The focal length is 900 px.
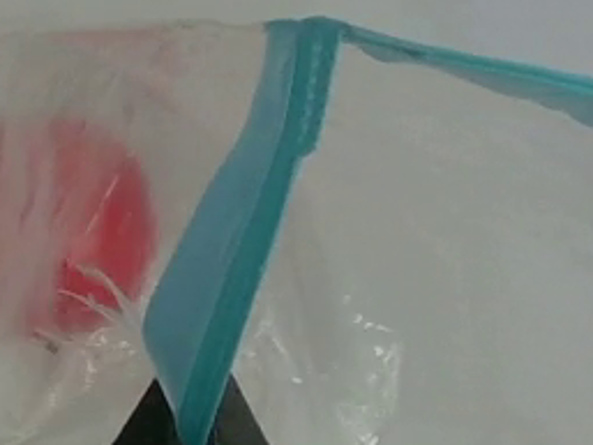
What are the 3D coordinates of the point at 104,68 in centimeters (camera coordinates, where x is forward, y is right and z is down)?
(35.9, -7.7, -6.2)

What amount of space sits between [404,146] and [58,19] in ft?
0.516

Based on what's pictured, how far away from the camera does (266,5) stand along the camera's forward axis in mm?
413

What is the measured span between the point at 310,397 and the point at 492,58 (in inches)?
7.55

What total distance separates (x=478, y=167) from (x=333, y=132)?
0.244 feet

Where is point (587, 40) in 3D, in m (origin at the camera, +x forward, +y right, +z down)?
(0.511, 0.154, -0.097)

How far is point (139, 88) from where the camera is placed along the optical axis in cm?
35.7

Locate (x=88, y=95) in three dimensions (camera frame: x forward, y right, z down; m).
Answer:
(0.350, -0.082, -0.050)

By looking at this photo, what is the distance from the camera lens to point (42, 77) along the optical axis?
0.350 metres

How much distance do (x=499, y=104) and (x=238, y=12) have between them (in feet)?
0.423

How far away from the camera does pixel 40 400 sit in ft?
1.043

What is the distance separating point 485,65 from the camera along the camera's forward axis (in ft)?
1.451

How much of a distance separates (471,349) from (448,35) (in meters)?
0.157

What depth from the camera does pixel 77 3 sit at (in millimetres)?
368

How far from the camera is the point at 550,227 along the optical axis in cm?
43.7

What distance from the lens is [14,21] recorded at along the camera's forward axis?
35.4cm

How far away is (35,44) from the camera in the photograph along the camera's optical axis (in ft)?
1.167

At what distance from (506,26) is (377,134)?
125 millimetres
